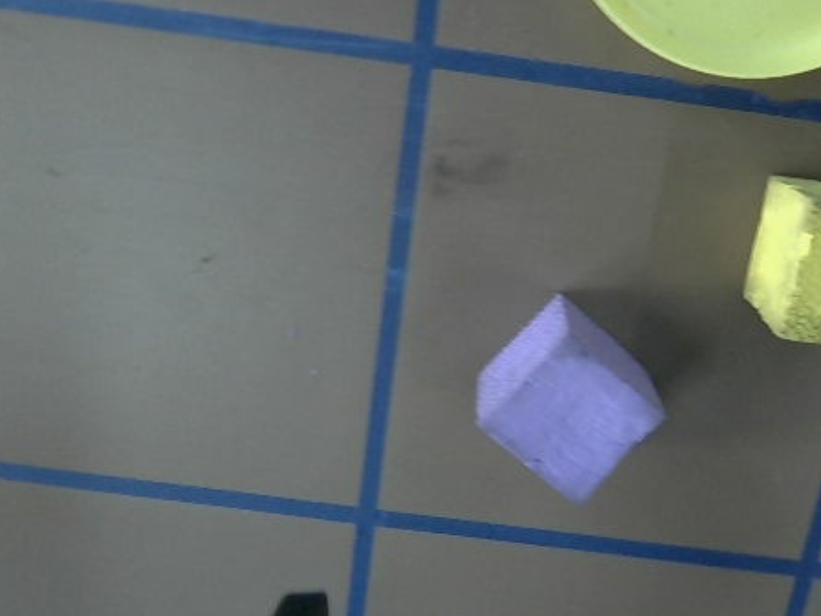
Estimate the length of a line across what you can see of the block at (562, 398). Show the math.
Physical span ~ 7.6 cm
Edge pixels: (508, 345), (621, 455)
Span in the image = sqrt((621 - 508)**2 + (455 - 345)**2) = 158 px
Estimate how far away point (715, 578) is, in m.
0.462
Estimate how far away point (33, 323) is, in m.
0.425
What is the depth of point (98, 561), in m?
0.463
